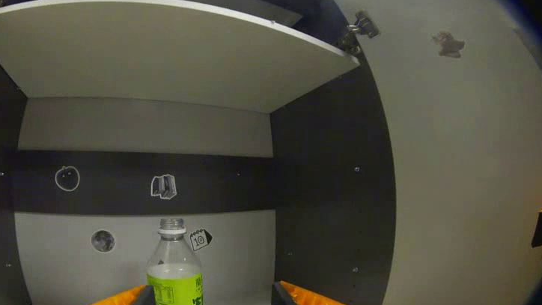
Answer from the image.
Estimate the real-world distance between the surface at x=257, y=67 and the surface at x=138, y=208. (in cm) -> 31.1 cm
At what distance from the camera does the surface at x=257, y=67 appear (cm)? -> 33.7 cm
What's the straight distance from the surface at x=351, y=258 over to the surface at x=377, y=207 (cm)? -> 9.5 cm
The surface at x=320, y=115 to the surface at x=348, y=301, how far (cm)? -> 33.8 cm
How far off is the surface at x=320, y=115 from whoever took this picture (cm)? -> 40.0 cm
